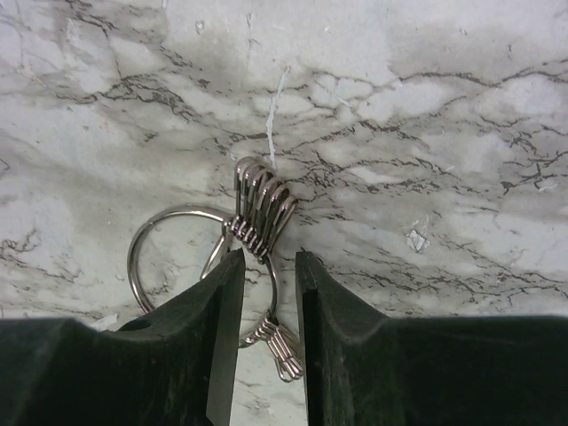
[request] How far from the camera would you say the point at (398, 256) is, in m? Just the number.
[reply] 0.162
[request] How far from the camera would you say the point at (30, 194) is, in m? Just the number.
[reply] 0.182
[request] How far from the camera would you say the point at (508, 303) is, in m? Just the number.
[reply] 0.162
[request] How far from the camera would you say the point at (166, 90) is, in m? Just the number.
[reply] 0.151
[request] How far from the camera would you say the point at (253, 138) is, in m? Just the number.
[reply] 0.153
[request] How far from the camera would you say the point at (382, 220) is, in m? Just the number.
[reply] 0.157
